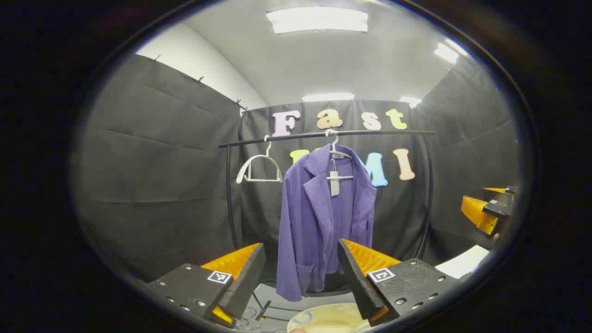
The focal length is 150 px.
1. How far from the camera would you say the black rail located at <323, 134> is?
554 millimeters.
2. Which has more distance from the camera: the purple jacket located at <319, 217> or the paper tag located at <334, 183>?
The paper tag.
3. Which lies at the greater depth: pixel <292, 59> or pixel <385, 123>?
Pixel <292, 59>.
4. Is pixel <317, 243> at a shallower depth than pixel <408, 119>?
Yes.
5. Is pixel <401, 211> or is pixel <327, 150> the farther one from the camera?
Pixel <401, 211>.
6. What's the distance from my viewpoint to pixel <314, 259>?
419 millimeters.
